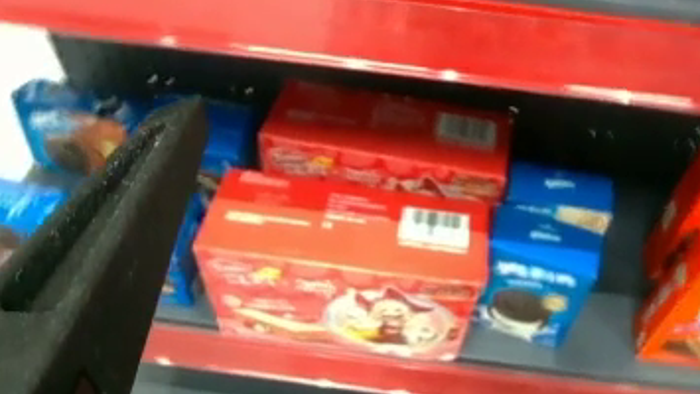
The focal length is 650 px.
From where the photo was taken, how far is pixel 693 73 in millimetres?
296

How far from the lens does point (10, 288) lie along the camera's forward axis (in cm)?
8.5

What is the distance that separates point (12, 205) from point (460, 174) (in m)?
0.422

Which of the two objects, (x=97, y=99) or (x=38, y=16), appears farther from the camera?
(x=97, y=99)

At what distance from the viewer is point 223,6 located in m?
0.319

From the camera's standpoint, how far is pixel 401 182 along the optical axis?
59.8cm

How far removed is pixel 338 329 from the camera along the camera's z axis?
593 mm

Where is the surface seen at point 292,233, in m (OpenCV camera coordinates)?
(-0.045, 0.029, 0.534)

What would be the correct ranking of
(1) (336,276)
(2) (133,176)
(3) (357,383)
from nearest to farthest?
(2) (133,176) → (1) (336,276) → (3) (357,383)

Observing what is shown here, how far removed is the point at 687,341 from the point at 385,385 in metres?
0.287

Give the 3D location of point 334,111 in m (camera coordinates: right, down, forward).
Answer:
(-0.013, -0.082, 0.613)

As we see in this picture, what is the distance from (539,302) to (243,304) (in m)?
0.264

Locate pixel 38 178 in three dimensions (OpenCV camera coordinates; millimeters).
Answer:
(-345, -22, 749)

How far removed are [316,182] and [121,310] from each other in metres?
0.470

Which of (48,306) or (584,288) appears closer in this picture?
(48,306)

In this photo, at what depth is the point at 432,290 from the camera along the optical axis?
521mm

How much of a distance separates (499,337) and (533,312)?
0.175ft

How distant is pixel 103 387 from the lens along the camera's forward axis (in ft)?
0.292

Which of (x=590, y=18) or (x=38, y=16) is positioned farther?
(x=38, y=16)

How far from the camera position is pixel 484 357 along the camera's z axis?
2.031ft

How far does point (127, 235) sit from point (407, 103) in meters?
0.539

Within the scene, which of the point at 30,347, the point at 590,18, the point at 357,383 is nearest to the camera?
the point at 30,347

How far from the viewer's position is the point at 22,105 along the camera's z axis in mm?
709
